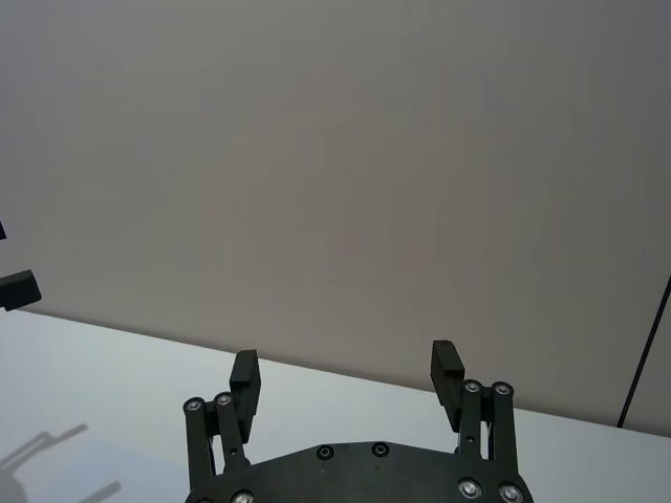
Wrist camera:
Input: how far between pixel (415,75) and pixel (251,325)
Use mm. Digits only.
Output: 323
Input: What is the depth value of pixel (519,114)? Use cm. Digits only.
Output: 33.0
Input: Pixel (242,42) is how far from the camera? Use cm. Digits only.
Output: 37.4
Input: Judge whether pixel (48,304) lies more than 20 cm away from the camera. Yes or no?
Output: Yes.
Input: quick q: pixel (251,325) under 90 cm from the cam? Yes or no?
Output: Yes.
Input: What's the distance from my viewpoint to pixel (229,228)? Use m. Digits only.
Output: 0.449
